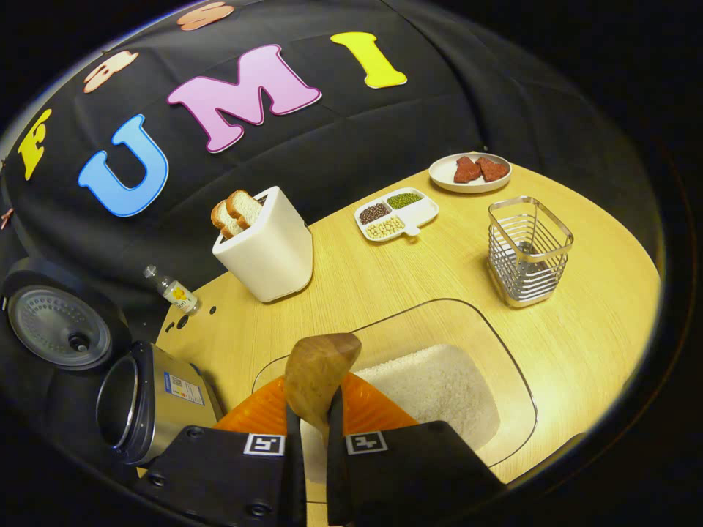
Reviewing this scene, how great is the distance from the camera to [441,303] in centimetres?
28.1

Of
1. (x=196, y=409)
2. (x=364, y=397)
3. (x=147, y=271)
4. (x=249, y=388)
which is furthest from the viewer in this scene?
(x=147, y=271)

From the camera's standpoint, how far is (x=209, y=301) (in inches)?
21.06

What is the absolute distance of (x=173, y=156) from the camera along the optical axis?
423 mm

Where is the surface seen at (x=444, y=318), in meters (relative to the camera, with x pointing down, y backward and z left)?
(0.074, -0.265, -0.117)

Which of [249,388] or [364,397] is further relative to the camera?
[249,388]

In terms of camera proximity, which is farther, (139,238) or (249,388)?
(139,238)

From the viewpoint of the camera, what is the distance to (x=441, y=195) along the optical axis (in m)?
0.456

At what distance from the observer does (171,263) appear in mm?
588

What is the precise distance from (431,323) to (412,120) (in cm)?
67.9

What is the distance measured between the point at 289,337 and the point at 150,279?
427mm

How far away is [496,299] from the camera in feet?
0.816

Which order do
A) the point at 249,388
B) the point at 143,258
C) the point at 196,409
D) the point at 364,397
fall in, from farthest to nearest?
the point at 143,258
the point at 249,388
the point at 196,409
the point at 364,397

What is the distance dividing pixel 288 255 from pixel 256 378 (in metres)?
0.229

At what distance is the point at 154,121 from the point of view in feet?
1.101

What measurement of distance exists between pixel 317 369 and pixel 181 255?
723 mm

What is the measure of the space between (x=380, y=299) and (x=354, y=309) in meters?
0.042

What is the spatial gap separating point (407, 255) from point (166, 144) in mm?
664

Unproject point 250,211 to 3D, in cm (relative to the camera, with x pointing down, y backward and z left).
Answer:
(-10.1, -35.8, 16.7)

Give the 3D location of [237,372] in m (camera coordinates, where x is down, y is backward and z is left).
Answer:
(0.209, -0.317, 0.183)

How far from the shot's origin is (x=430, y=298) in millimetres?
297

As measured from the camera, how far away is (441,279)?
12.22 inches

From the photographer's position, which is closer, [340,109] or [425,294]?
[425,294]
